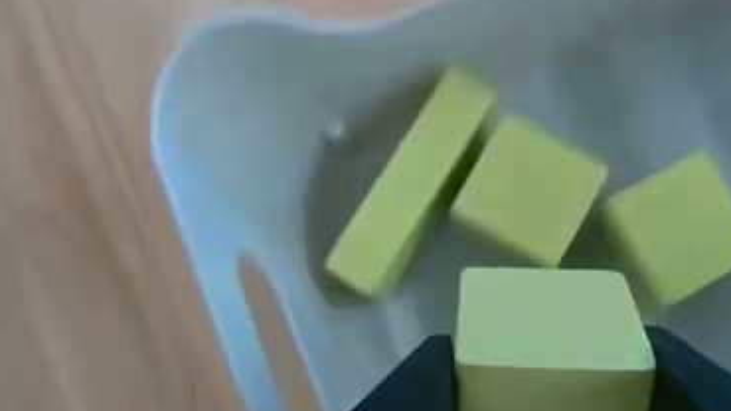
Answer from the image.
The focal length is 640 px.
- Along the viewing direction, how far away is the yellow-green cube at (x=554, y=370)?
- 8.6 cm.
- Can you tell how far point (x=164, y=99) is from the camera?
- 12.8 cm.
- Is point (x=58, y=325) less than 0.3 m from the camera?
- Yes.
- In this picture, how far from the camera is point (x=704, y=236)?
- 14.8 cm.
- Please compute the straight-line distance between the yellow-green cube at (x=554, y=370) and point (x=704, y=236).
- 8.6 cm.
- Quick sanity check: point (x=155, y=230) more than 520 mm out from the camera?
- No.
